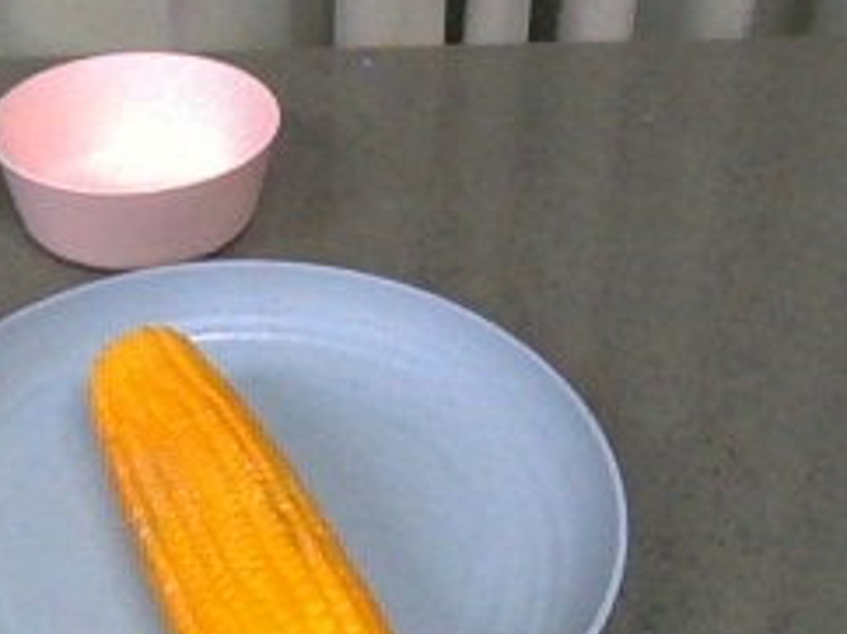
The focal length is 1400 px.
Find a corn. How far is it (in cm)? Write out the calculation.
Pixel: (278, 625)
Endpoints: (154, 589), (317, 507)
Span in pixels = √((317 − 154)² + (589 − 507)²) = 182 px
Physical span ≈ 4.9 cm
Depth = focal length × physical span ÷ span in pixels = 1400 × 4.9 ÷ 182 = 37.7 cm
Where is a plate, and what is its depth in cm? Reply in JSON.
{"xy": [463, 474], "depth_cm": 44.5}
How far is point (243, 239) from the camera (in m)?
0.579
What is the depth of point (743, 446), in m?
0.469
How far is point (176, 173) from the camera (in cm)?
61.9
